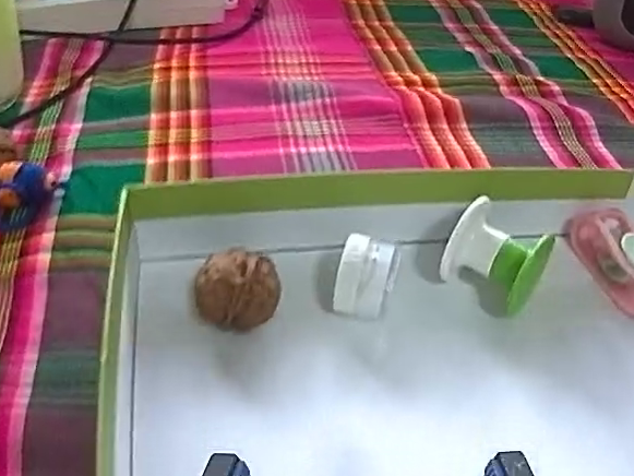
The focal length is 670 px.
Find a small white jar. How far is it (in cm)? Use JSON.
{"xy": [367, 274], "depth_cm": 22.1}
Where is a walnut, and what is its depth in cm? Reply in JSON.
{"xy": [237, 290], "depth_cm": 21.4}
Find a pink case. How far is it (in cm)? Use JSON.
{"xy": [621, 261], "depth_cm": 24.6}
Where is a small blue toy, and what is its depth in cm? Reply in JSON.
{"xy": [22, 190], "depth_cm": 24.8}
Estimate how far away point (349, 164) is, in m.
0.302
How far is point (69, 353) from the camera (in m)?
0.215
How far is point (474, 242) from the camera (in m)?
0.236
